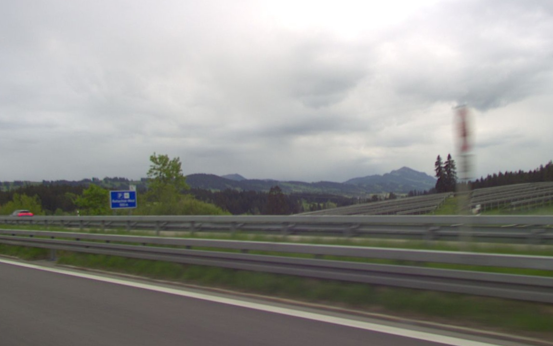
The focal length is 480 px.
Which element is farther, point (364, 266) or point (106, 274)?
point (106, 274)

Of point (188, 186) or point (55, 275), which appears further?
point (188, 186)

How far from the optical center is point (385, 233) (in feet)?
34.5

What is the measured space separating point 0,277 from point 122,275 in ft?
10.2

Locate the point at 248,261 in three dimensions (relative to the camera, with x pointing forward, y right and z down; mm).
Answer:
(9359, -534, 1686)

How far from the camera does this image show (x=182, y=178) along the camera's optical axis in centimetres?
6950

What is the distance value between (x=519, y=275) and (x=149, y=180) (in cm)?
6773

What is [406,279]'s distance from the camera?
6.83 metres

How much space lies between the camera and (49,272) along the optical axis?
1315cm

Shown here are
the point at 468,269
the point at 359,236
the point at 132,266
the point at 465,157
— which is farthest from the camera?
the point at 132,266

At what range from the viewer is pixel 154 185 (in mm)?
66122

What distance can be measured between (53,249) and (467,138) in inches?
528

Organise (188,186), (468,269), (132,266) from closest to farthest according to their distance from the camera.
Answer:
(468,269) < (132,266) < (188,186)

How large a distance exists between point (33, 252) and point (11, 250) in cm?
160

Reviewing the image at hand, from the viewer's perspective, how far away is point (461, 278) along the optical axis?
6344 millimetres

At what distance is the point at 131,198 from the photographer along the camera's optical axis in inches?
2301

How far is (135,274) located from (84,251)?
11.6 ft

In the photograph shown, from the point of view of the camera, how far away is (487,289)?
6071mm

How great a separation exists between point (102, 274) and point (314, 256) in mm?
6098

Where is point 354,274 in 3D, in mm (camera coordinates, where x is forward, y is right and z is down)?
(7471, 1242, 1562)

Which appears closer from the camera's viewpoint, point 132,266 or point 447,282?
point 447,282

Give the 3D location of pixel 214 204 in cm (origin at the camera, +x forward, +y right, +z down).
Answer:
(5717, -733, 366)

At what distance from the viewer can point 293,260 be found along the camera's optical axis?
27.7 feet
